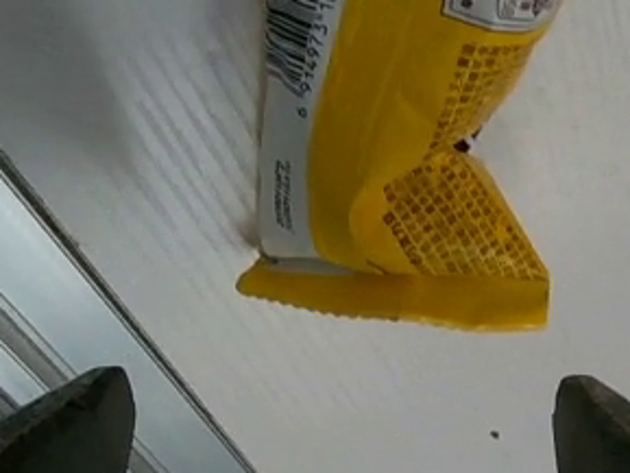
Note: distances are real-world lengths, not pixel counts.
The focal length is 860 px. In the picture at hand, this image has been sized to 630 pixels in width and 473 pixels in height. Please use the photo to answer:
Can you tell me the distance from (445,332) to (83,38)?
0.113 m

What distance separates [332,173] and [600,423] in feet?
0.213

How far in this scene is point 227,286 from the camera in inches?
7.94

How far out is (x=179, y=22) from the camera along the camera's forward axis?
16.5 centimetres

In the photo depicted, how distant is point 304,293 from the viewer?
18.1 centimetres

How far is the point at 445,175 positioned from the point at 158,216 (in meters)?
0.065

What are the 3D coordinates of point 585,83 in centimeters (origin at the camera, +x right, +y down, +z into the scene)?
(5.8, -3.3, 18.3)

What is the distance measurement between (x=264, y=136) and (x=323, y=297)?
0.036 meters

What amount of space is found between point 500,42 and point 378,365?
0.358 ft

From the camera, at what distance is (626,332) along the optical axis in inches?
9.01

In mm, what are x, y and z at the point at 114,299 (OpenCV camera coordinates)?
(-46, 15, 201)

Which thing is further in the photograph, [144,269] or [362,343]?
[362,343]

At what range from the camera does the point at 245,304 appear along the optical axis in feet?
0.673

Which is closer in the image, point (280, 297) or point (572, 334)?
point (280, 297)

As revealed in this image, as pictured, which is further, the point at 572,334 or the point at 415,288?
the point at 572,334

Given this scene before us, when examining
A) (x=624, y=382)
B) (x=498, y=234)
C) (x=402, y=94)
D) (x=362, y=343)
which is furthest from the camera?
(x=624, y=382)

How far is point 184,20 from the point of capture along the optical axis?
6.47 inches

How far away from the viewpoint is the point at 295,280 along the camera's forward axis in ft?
0.597

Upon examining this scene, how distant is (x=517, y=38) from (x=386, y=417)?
0.129 m

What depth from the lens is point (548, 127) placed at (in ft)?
0.617

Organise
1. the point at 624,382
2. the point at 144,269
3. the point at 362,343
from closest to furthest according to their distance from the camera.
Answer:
1. the point at 144,269
2. the point at 362,343
3. the point at 624,382

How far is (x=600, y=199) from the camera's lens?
201mm

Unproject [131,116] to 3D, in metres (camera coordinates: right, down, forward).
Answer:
(-0.036, -0.024, 0.174)
